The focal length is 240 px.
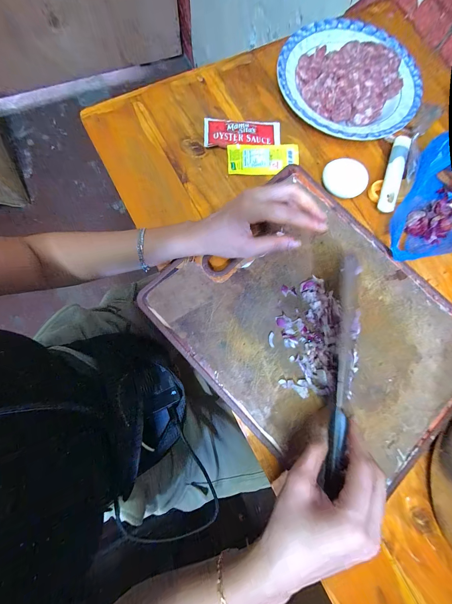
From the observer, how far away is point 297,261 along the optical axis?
31.4 centimetres

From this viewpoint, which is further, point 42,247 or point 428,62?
point 428,62

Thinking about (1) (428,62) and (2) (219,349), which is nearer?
(2) (219,349)

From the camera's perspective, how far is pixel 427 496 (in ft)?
0.93

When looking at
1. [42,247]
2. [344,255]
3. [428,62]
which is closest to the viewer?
[42,247]

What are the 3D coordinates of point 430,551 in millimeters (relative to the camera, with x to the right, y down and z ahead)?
(238, 291, 274)

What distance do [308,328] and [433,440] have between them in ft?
0.64

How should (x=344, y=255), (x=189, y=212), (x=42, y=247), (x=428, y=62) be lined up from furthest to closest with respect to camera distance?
(x=428, y=62)
(x=189, y=212)
(x=344, y=255)
(x=42, y=247)

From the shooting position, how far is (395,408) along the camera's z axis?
28.5 centimetres

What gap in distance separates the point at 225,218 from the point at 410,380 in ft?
0.97

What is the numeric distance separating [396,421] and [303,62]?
1.706 feet

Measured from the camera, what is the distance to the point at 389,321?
0.996ft

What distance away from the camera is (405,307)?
12.11 inches

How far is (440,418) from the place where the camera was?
0.28m

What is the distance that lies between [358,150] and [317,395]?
36.3 centimetres

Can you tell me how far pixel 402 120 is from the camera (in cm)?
34.6

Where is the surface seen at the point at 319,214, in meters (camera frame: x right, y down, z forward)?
(0.096, -0.090, 0.243)

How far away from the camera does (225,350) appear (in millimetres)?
290

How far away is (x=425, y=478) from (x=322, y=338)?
0.682 feet

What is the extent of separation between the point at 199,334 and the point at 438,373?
30.0 centimetres

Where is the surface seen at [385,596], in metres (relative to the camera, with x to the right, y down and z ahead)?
(0.182, 0.335, 0.268)

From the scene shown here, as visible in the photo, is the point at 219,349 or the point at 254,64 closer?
the point at 219,349

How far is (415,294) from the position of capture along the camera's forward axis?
1.021 ft
